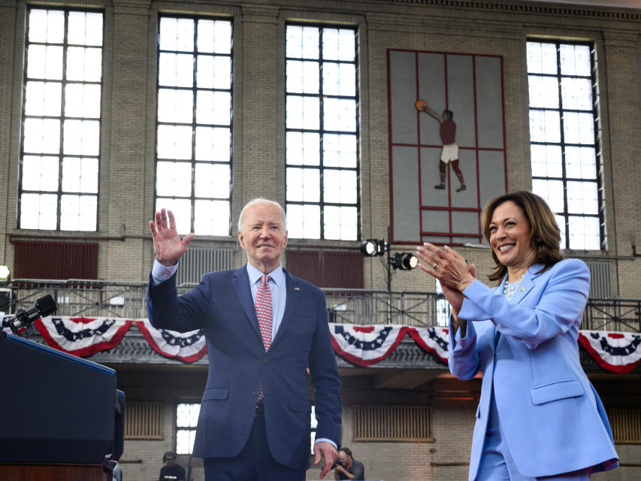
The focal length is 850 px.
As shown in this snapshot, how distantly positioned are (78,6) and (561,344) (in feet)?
65.9

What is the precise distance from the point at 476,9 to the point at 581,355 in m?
10.1

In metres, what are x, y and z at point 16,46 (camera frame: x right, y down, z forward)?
(-7.35, -4.70, 20.40)

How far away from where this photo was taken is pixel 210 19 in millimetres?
21520

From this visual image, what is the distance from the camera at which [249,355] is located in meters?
3.55

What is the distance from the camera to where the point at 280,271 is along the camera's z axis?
3830mm

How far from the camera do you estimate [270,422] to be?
344cm

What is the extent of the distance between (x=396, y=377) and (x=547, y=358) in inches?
603

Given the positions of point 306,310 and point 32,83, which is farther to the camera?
point 32,83

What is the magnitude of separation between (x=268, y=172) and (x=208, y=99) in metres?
2.47

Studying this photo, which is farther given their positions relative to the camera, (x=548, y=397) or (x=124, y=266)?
(x=124, y=266)

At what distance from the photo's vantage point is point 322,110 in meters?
21.6

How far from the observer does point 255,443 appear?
343 cm

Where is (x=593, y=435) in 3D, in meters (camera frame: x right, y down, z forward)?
(0.90, 0.64, 2.82)

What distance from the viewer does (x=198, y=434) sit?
344 centimetres

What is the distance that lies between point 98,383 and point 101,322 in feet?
41.0

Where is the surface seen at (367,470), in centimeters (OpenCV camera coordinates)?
(107, 521, 1921)

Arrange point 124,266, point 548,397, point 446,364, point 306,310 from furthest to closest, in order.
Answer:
point 124,266
point 446,364
point 306,310
point 548,397

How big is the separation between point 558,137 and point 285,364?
20.2 metres

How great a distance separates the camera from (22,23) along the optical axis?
20.5 m

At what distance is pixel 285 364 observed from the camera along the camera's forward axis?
3590 millimetres

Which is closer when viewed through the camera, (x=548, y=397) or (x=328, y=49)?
(x=548, y=397)

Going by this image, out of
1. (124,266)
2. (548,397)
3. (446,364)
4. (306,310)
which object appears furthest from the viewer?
(124,266)
